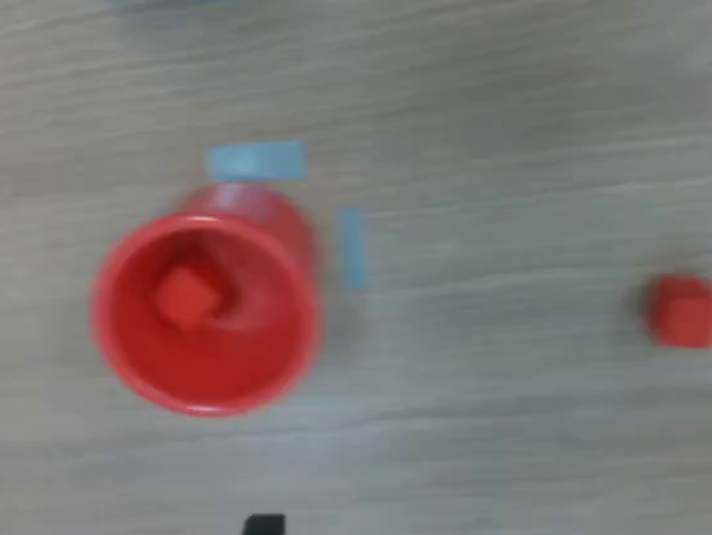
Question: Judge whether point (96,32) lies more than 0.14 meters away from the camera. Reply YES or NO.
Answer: YES.

